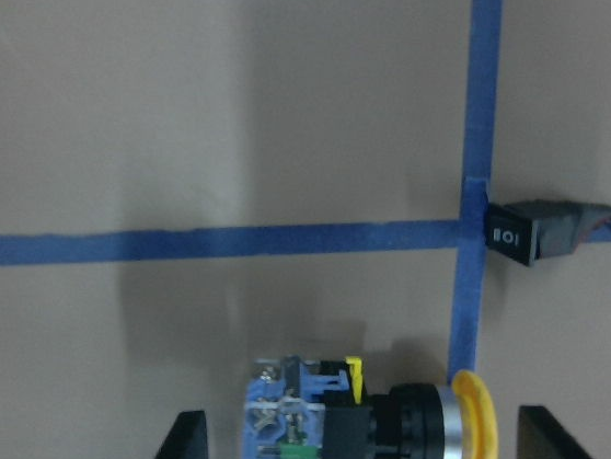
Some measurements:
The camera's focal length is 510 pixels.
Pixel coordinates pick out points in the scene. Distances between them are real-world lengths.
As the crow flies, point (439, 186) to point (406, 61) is 4.0 centimetres.
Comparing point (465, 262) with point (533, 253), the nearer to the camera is point (533, 253).
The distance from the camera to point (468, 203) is 16.5 centimetres.
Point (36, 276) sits 15.7 centimetres from the camera.
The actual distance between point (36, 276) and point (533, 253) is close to 14.8 centimetres.
